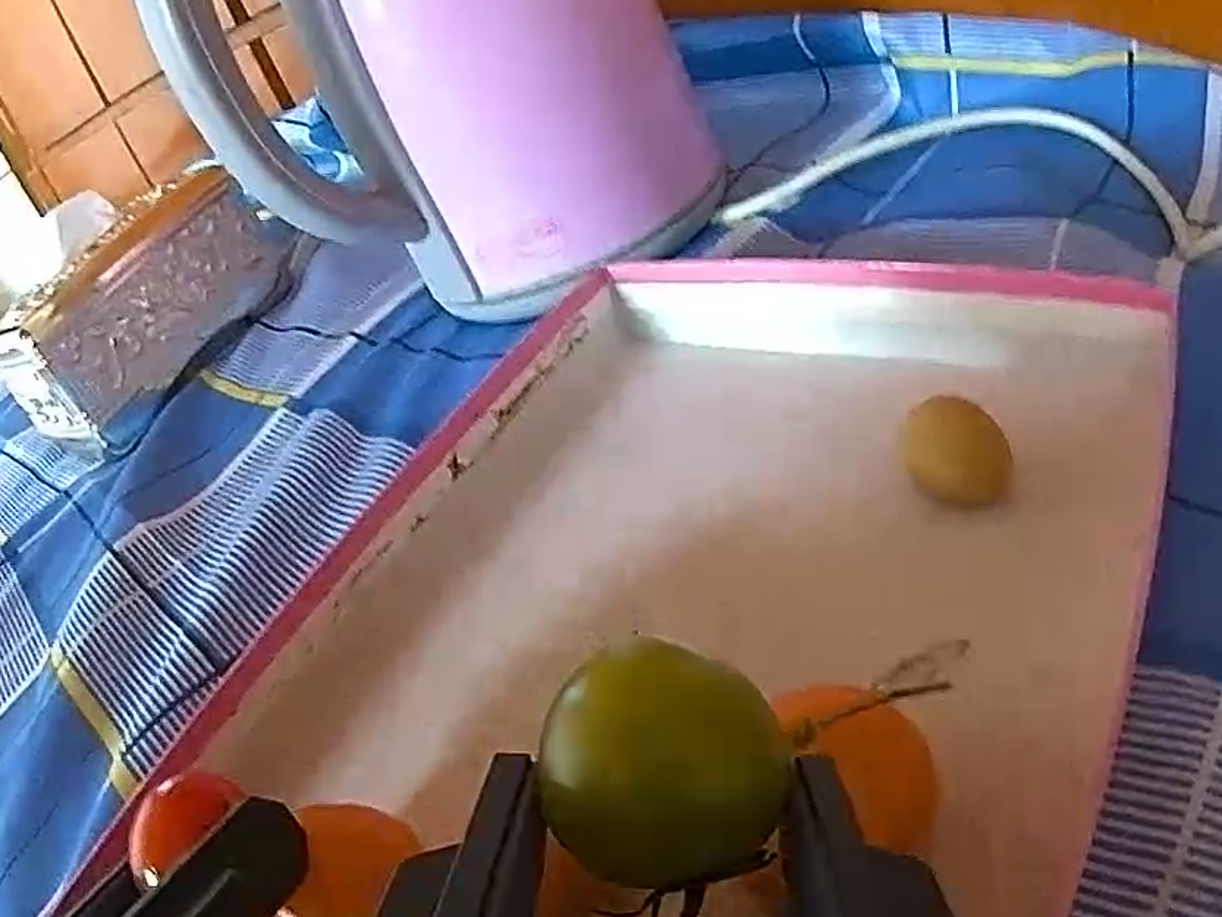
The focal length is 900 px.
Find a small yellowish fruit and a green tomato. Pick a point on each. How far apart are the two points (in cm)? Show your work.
Small yellowish fruit: at (957, 454), depth: about 20.1 cm
Green tomato: at (663, 754), depth: about 10.5 cm
Gap in the image plane: about 8.2 cm
Depth gap = 20.1 - 10.5 = 9.6 cm
Distance = sqrt(gap in the image plane^2 + depth gap^2) = sqrt(8.2^2 + 9.6^2) = 12.6 cm
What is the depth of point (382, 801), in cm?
20.1
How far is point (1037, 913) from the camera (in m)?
0.138
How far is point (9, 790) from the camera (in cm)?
24.8
